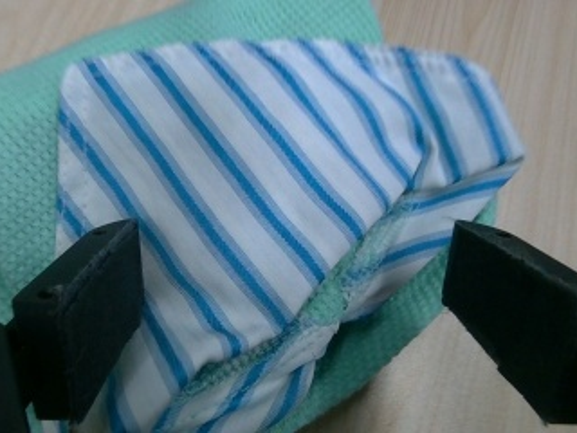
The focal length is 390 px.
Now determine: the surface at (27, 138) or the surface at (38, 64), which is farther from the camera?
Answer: Ranking the surface at (27, 138) and the surface at (38, 64) by depth, the farther comes out as the surface at (38, 64).
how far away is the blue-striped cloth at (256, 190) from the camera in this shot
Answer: From where the picture was taken, the blue-striped cloth at (256, 190) is about 9.7 cm away.
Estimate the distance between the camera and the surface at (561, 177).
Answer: The surface at (561, 177) sits 15.6 cm from the camera.
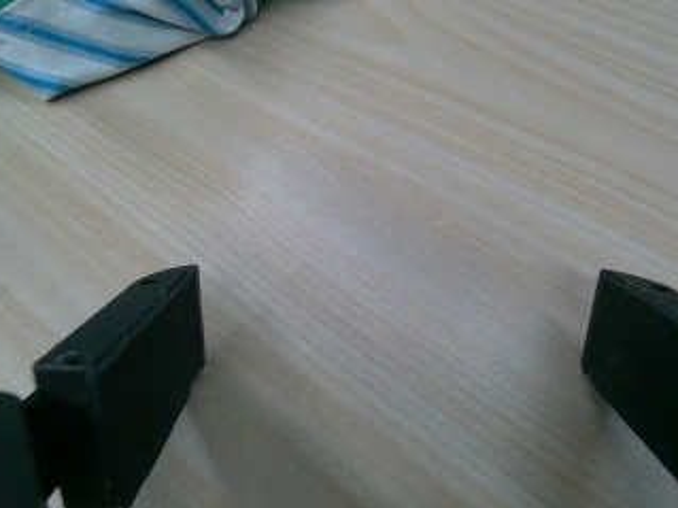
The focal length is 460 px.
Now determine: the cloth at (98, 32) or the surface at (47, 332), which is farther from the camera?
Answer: Ranking the cloth at (98, 32) and the surface at (47, 332) by depth, the farther comes out as the cloth at (98, 32).
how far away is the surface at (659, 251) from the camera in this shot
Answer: From where the picture was taken, the surface at (659, 251) is about 11.3 cm away.
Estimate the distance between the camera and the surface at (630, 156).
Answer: The surface at (630, 156) sits 12.8 cm from the camera.
